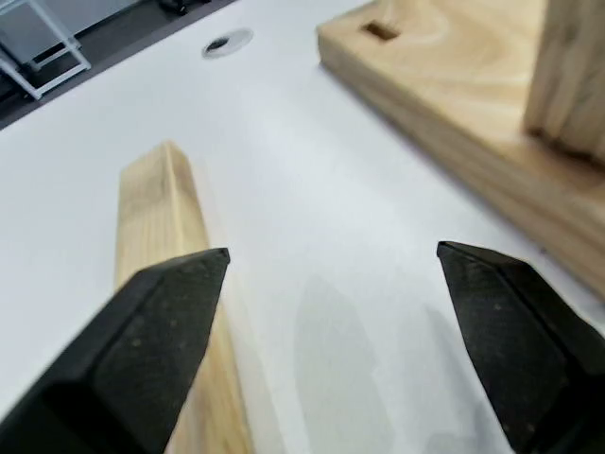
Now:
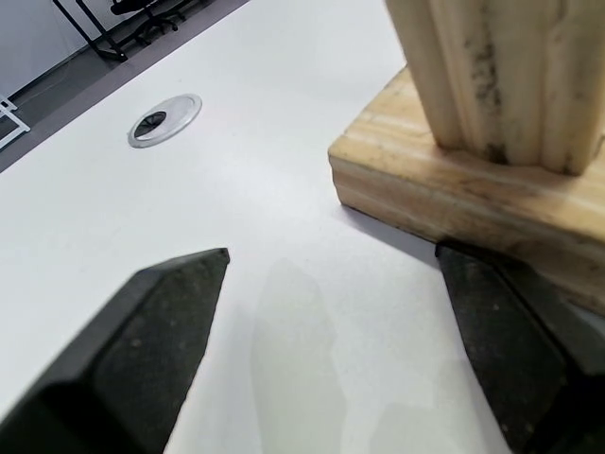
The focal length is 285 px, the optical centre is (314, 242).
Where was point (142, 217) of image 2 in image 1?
[206, 96]
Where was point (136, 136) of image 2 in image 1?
[207, 51]
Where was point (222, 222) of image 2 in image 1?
[255, 100]
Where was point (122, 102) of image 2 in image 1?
[196, 31]
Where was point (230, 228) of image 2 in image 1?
[259, 102]
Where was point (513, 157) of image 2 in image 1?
moved
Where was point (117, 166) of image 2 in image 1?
[191, 70]
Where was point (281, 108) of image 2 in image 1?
[307, 41]
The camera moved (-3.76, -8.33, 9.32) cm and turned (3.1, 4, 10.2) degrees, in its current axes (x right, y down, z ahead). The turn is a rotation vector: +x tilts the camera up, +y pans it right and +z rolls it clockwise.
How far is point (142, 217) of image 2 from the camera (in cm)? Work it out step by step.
In image 1: (206, 96)
Lens distortion: small
Without the rotation = (206, 96) rotated by (-3.1, -4, -10.2) degrees = (162, 134)
Disparity in y = 134 − 217 = -83 px
Pixels from centre = 134 − 242 = -108 px
Depth = (focal length × move down − pixels from centre × move ahead) / disparity = (285 × (-8.33) − (-108) × 9.32) / (-83) = (-2374.05 − (-1006.56)) / (-83) = -1367.49 / (-83) = 16.5 cm
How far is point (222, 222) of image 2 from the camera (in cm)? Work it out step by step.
In image 1: (255, 100)
Lens distortion: small
Without the rotation = (255, 100) rotated by (-3.1, -4, -10.2) degrees = (213, 130)
Disparity in y = 130 − 222 = -92 px
Pixels from centre = 130 − 242 = -112 px
Depth = (focal length × move down − pixels from centre × move ahead) / disparity = (285 × (-8.33) − (-112) × 9.32) / (-92) = (-2374.05 − (-1043.84)) / (-92) = -1330.21 / (-92) = 14.5 cm
